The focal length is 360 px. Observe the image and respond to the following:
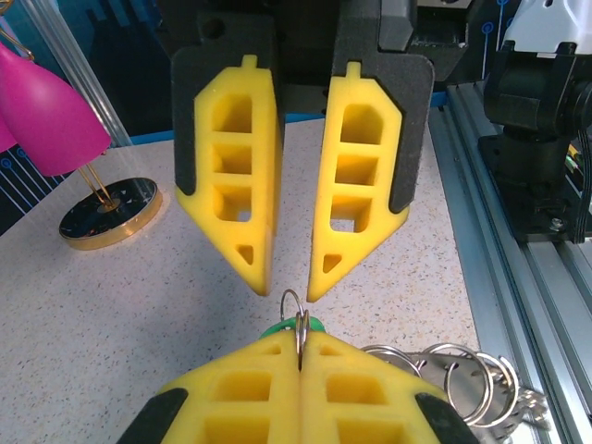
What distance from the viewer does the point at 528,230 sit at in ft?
1.14

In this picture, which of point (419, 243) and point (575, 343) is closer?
point (575, 343)

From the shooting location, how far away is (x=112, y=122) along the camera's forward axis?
0.81m

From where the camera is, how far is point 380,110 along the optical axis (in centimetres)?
9.3

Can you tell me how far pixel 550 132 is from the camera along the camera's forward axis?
32.6 cm

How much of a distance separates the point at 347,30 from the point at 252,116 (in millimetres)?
33

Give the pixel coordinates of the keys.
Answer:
(298, 316)

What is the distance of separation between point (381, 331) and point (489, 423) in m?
0.10

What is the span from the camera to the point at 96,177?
1.687ft

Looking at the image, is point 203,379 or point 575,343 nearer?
point 203,379

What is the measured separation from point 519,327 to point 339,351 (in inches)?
10.94

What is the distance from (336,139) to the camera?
0.09 meters

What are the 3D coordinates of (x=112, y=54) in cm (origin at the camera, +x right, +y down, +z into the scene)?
(-37.5, -34.2, 72.9)

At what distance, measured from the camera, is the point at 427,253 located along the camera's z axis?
365 mm

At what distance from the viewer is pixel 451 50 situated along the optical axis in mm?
115

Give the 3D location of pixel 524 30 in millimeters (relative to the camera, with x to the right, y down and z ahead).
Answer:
(202, -169, 315)

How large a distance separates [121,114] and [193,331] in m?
0.66

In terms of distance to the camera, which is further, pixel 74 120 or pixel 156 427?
pixel 74 120
